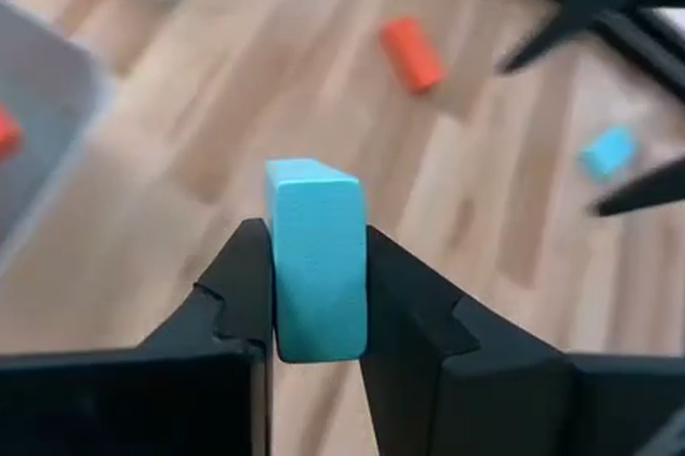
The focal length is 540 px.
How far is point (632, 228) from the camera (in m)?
0.507
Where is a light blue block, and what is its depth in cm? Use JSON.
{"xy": [317, 210], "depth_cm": 9.1}
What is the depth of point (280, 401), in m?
0.334
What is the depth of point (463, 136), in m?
0.455
